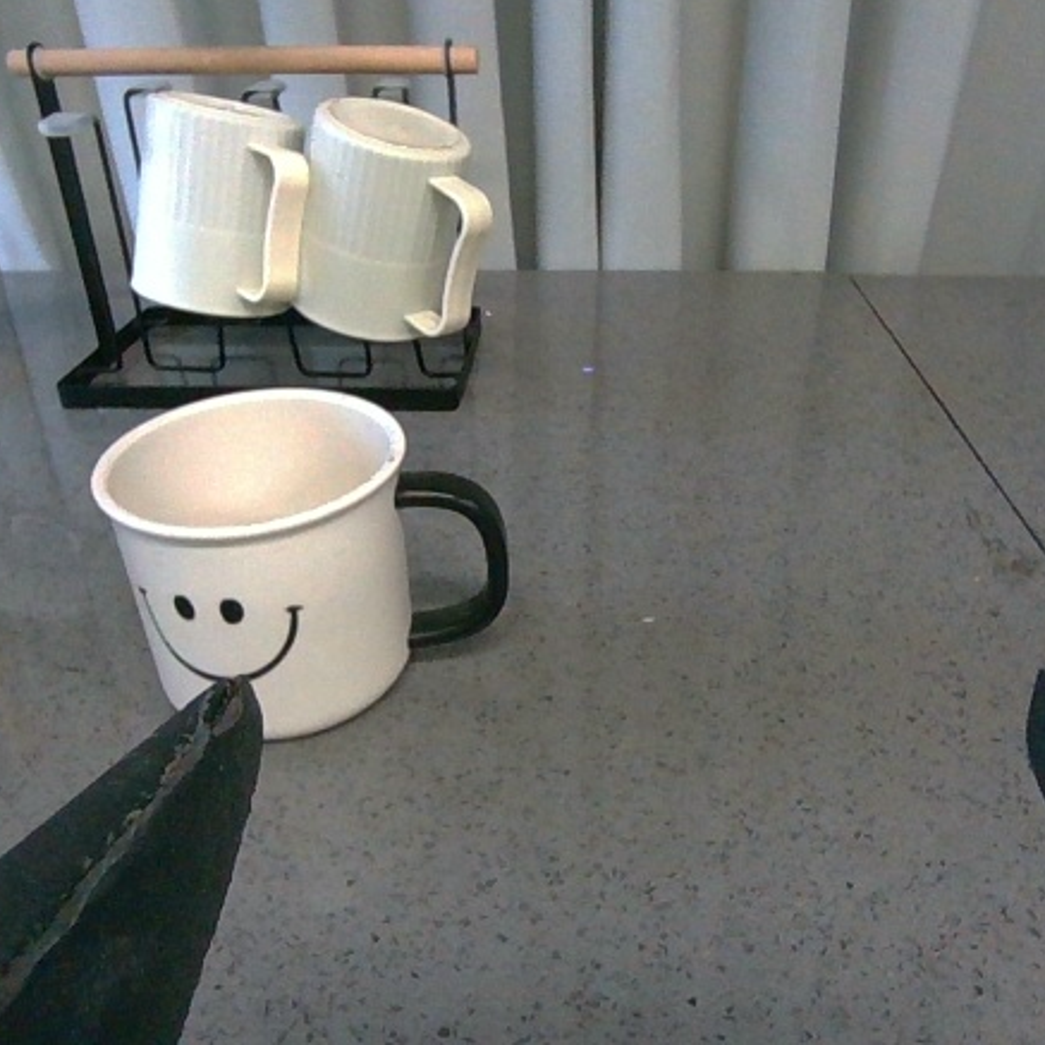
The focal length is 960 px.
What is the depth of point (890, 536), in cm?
40.8
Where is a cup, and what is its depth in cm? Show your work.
Position in the image: (242, 596)
Edge pixels: (139, 609), (477, 486)
Size in the image = sqrt((477 - 139)^2 + (609 - 486)^2) = 360 px
Real size: about 11.1 cm
Distance = focal length * real size / size in the image = 960 * 11.1 / 360 = 29.6 cm
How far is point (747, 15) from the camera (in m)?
0.667
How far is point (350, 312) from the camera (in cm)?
47.0
